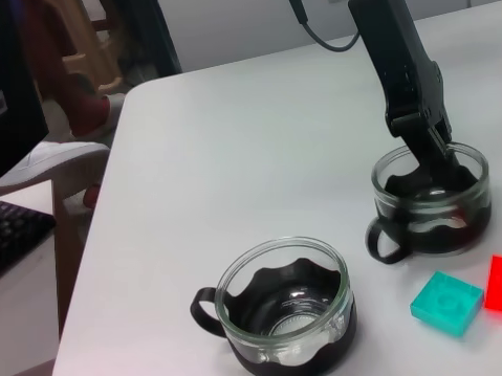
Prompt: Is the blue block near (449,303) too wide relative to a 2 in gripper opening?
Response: no

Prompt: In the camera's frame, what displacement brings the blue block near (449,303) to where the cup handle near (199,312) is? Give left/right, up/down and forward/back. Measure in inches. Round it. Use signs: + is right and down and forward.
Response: (-6, +0, +0)

